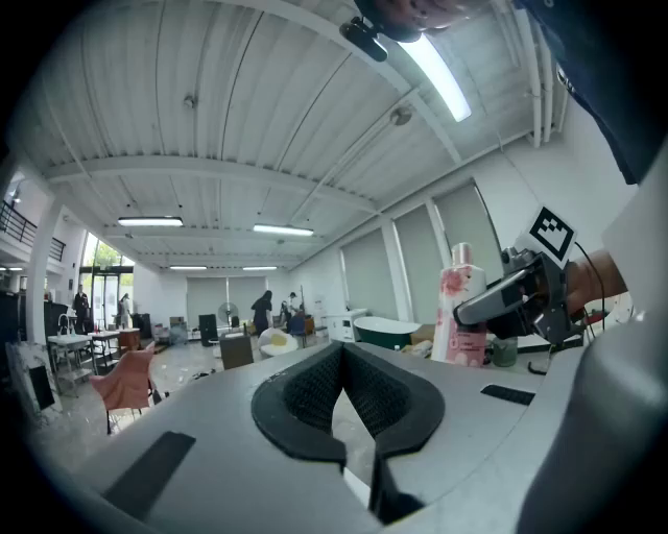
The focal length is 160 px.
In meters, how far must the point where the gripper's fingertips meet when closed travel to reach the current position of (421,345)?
1.601

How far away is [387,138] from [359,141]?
52.3 cm

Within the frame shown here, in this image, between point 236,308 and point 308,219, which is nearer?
point 308,219

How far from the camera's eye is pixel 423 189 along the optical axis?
250.3cm

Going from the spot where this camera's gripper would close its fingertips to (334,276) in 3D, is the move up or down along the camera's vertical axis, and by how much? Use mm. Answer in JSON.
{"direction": "down", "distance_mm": 274}

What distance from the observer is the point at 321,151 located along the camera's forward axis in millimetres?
1729

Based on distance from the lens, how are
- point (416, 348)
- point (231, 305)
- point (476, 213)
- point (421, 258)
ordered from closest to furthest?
point (416, 348) → point (476, 213) → point (421, 258) → point (231, 305)

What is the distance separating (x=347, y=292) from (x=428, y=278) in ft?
7.097

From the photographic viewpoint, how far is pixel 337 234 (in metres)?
4.062

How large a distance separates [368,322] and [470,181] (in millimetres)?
3134

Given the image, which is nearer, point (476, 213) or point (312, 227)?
point (476, 213)

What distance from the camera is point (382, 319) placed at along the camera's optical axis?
3059 mm

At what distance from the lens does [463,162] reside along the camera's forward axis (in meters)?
1.663

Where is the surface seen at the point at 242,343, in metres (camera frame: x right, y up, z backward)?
(-1.452, -1.200, -2.057)

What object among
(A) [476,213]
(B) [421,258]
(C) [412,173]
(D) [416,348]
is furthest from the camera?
(B) [421,258]

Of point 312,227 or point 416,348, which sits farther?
point 312,227

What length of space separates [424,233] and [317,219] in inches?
86.46

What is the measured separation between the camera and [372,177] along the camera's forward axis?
2363 millimetres

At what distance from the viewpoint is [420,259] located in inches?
106.26

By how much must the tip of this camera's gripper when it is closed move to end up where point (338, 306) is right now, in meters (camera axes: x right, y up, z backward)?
(0.019, -1.074, -4.160)

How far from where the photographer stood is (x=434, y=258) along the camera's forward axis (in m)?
2.486

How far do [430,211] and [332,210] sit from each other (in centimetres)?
185.7

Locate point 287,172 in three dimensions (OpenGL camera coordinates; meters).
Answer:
(-0.699, 1.297, -1.963)

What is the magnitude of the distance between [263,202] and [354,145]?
5.915 feet

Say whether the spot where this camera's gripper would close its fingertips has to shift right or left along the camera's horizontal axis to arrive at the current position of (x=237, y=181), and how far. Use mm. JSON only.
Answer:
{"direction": "left", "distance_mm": 1431}

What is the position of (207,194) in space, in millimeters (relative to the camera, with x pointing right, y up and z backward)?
(-1991, 1084, -1885)

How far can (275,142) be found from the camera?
145.6 centimetres
